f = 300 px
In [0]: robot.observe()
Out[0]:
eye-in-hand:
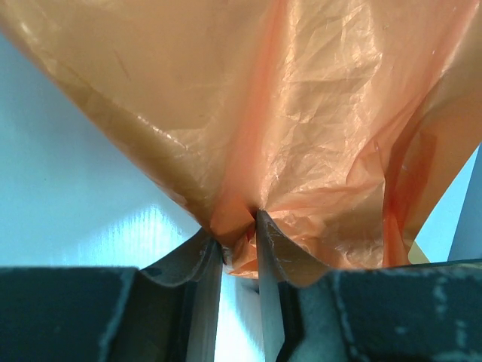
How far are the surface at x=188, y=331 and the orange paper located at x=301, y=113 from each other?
4.8 inches
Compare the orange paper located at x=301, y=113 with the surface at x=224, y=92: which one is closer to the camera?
the surface at x=224, y=92
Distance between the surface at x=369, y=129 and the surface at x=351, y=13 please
2.5 inches
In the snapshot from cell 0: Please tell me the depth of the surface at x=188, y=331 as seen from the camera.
2.4 inches
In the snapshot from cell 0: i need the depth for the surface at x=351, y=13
6.0 inches
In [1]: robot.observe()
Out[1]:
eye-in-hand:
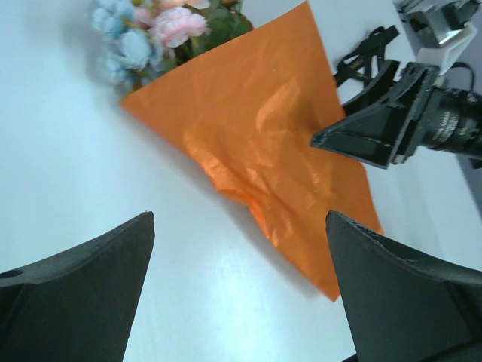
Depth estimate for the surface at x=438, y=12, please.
10.3 inches
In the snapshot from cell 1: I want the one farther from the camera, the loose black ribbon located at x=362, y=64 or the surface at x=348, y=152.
the loose black ribbon located at x=362, y=64
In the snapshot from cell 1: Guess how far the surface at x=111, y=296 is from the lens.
3.9 inches
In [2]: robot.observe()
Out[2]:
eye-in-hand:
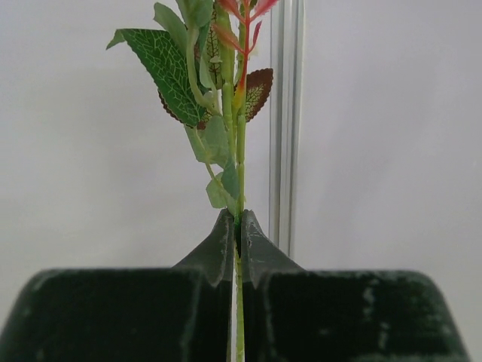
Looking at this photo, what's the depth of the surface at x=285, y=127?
15.4 inches
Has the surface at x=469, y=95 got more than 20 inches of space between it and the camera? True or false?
false
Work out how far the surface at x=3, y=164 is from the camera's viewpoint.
6.9 inches
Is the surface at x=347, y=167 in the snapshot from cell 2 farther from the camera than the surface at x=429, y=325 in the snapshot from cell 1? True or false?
true
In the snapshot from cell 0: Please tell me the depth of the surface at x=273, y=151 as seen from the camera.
6.0 inches
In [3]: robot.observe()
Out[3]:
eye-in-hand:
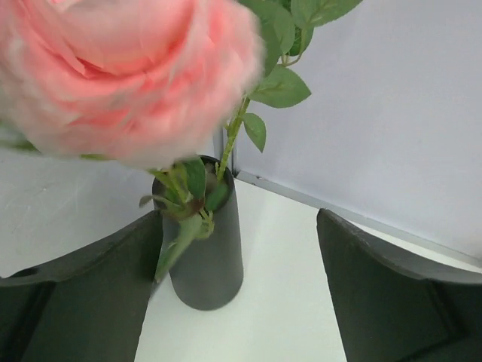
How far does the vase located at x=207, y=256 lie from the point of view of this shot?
11.3 inches
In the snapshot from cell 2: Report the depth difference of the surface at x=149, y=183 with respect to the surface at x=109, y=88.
1.8 inches
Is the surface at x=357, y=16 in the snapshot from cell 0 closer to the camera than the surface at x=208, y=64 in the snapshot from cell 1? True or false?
true
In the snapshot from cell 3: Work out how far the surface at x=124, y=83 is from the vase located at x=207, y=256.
8.0 inches
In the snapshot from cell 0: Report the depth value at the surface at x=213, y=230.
4.7 inches
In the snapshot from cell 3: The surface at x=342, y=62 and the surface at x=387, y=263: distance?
11.2 inches
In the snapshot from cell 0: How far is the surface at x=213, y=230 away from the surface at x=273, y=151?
2.2 inches
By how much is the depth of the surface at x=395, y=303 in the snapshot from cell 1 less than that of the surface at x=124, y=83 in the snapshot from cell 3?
1.3 inches
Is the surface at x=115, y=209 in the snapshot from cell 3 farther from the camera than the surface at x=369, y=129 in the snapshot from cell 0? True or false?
true
